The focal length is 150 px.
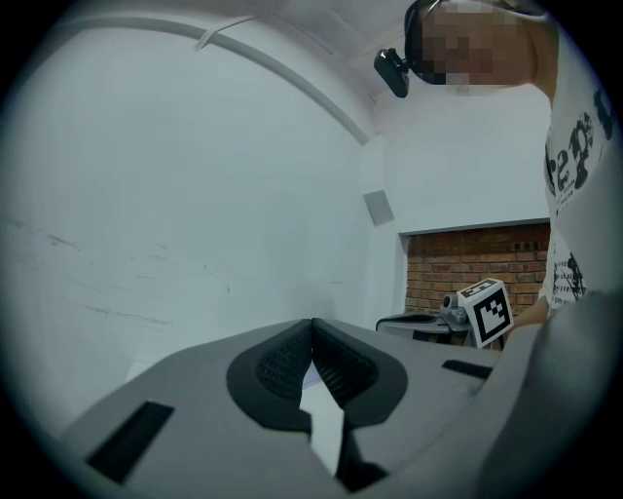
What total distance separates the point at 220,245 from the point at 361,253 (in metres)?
0.808

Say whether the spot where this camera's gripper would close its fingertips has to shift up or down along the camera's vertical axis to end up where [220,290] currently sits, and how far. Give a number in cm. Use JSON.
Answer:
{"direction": "down", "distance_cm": 8.4}

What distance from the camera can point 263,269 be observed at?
518 millimetres

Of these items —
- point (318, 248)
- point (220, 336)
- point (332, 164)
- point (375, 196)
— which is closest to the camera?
point (220, 336)

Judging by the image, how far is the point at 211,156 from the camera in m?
0.410

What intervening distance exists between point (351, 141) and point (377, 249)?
0.879 metres

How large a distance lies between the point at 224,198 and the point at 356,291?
85.5 centimetres

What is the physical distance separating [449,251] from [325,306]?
3.069 feet

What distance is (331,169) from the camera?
0.806 metres

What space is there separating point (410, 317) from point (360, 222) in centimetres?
81.3

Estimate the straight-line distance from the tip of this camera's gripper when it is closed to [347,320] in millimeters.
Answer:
822

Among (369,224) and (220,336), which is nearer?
(220,336)

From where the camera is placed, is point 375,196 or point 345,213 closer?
point 345,213

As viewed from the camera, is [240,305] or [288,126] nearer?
[240,305]

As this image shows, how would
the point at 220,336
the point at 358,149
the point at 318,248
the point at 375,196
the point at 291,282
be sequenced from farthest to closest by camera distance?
the point at 358,149
the point at 375,196
the point at 318,248
the point at 291,282
the point at 220,336

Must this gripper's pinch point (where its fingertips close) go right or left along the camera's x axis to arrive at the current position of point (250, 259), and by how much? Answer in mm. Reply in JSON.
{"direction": "left", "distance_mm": 224}

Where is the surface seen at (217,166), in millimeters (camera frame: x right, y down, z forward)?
(-333, -288, 425)

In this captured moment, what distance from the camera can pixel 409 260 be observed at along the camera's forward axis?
102.4cm

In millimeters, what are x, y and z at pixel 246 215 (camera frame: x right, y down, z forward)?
(-233, -115, 491)

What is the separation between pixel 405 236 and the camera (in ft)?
3.413

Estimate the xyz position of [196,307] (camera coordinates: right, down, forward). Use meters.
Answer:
(-0.358, 0.183, 0.366)

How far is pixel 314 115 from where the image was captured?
754mm

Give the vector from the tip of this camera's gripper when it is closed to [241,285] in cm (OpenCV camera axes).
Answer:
(-24.8, 7.2, 35.4)

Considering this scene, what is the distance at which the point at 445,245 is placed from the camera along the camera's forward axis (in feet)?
2.745

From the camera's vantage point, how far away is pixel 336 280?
0.768 meters

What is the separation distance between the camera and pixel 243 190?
0.486 meters

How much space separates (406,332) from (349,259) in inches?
27.10
